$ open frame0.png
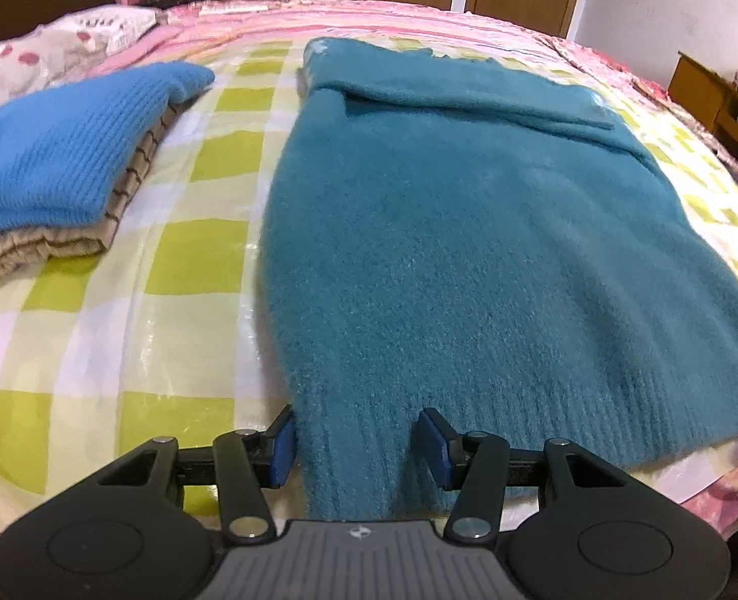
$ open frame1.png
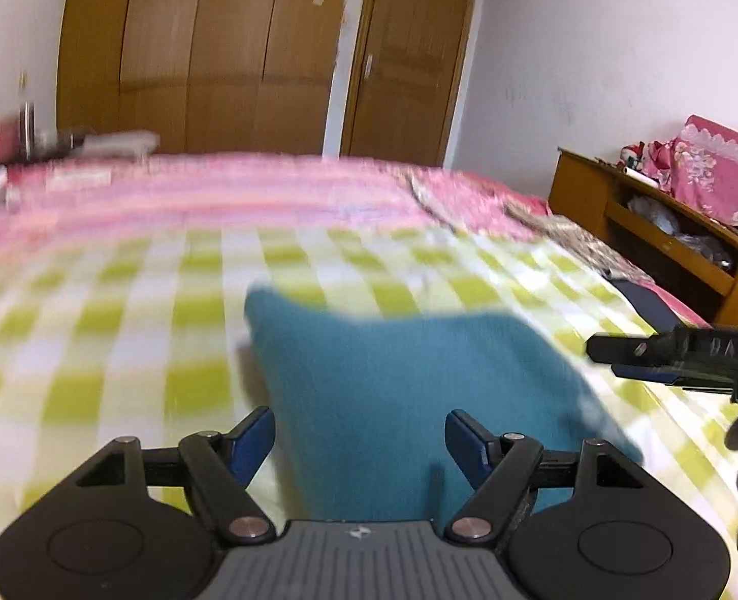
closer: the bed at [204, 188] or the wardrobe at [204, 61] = the bed
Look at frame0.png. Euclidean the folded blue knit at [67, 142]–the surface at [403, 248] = 22.5 cm
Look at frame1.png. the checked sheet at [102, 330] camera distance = 30.5 cm
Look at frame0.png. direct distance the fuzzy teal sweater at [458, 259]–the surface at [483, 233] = 3.0 cm
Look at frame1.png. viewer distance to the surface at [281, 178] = 89.1 cm
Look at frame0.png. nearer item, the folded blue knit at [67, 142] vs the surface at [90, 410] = the surface at [90, 410]
